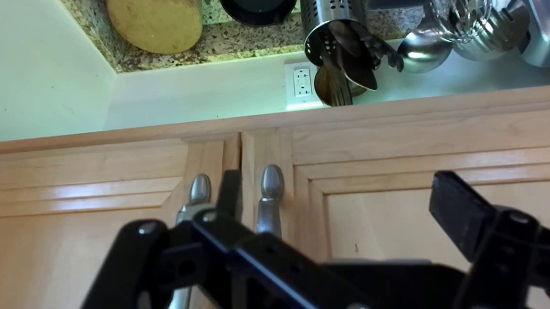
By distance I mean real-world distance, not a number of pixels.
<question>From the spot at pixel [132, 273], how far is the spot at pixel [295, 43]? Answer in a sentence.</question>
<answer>The direct distance between the spot at pixel [132, 273] and the spot at pixel [295, 43] works out to 704 mm.</answer>
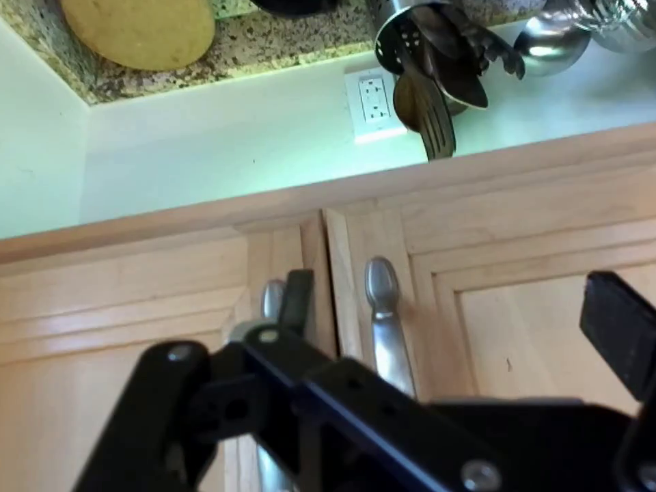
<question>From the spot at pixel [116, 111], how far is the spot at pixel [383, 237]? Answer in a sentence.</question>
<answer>The direct distance between the spot at pixel [116, 111] and the spot at pixel [383, 237] works out to 639 mm.</answer>
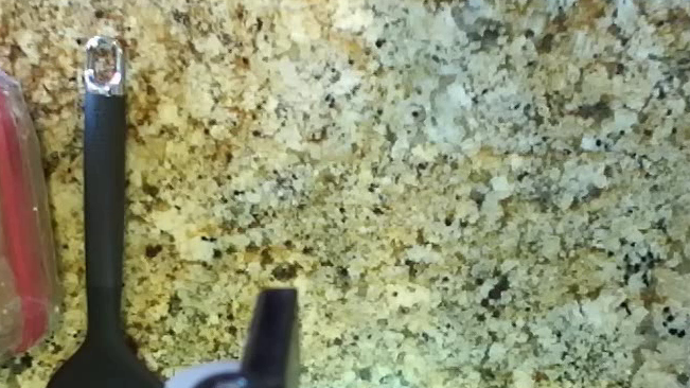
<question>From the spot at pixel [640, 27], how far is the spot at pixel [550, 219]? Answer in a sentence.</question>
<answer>The direct distance between the spot at pixel [640, 27] and the spot at pixel [550, 219] works out to 114 mm.</answer>
